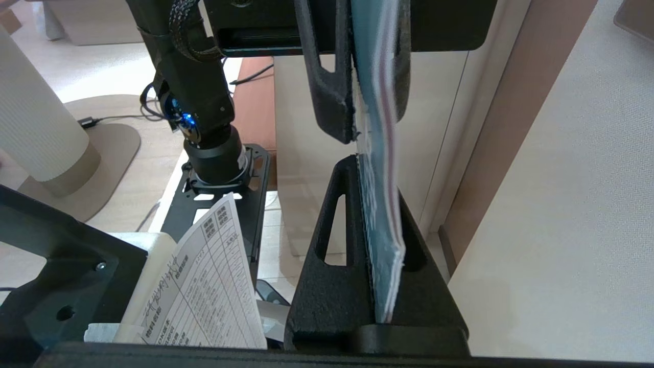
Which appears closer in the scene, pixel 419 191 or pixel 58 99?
pixel 419 191

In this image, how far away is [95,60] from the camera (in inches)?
82.95

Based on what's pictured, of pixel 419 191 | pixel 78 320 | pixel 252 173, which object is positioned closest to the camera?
pixel 78 320

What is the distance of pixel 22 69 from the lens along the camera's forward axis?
108.8cm

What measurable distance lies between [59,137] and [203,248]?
1.333m

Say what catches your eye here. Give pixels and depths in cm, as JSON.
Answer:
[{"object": "printed paper sheet", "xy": [205, 286], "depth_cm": 26.6}]

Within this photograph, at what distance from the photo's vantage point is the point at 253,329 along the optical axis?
384 mm

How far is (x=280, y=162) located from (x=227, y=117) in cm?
30.5

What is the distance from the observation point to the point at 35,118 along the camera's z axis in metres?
1.132

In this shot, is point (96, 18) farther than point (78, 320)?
Yes

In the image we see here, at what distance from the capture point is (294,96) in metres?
0.621

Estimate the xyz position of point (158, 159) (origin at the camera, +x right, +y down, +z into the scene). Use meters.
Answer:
(-0.734, -0.110, 1.420)

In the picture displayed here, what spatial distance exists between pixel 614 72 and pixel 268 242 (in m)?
1.031

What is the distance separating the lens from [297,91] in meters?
0.611

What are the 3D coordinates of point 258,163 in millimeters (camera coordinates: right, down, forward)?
(-123, -38, 577)

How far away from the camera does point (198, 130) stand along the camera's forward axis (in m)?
0.433

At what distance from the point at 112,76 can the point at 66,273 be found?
2.210 meters

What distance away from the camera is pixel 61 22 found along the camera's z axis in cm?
218.9
